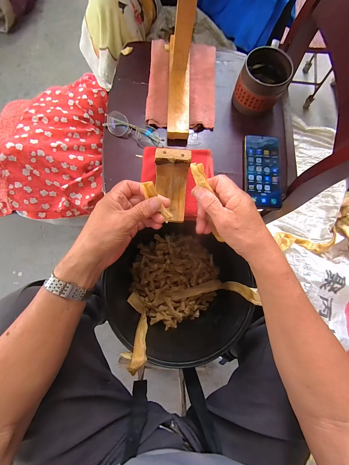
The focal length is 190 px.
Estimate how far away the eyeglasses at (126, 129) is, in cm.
40.2
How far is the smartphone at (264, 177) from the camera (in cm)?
39.9
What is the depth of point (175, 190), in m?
0.308
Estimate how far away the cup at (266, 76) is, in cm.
40.1
